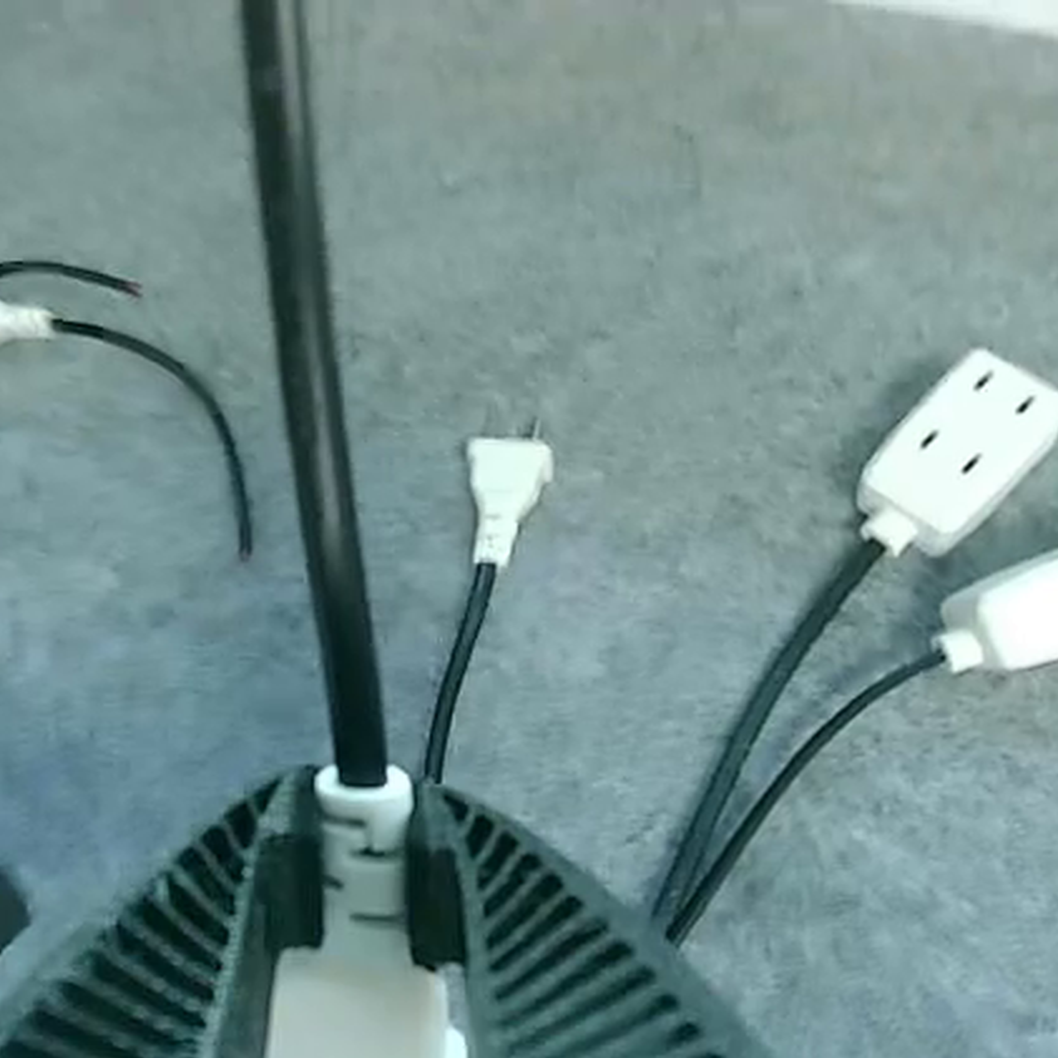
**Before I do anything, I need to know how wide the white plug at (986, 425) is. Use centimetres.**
Approx. 3.3 centimetres

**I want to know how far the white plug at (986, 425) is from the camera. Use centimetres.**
Approx. 30.6 centimetres

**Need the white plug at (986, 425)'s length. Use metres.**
Approx. 0.062 metres

